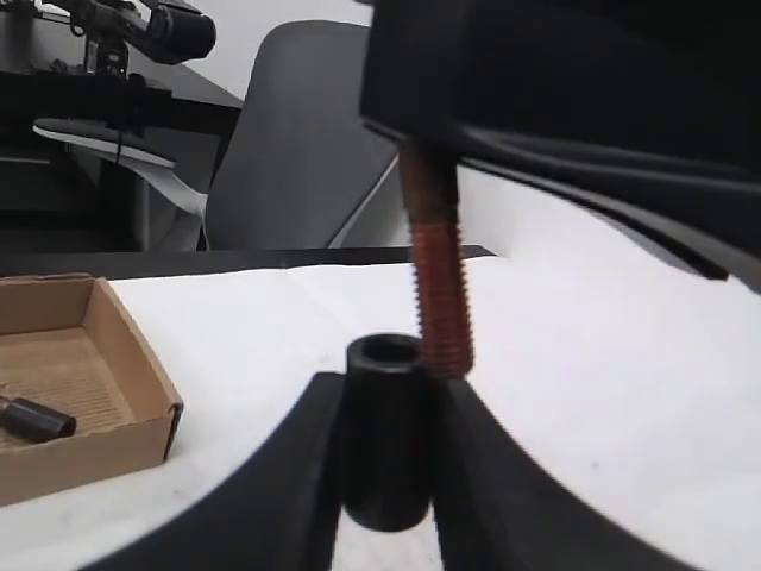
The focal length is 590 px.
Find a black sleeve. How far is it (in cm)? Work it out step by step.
Location: (388, 452)
Opposite edges: (382, 532), (392, 335)
Size in the image = √((392 - 382)² + (532 - 335)²) = 197 px
Real size ≈ 3.6 cm
Distance = focal length × real size / size in the image = 590 × 3.6 / 197 = 10.8 cm
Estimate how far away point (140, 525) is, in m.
0.30
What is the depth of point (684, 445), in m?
0.52
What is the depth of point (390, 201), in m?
1.04
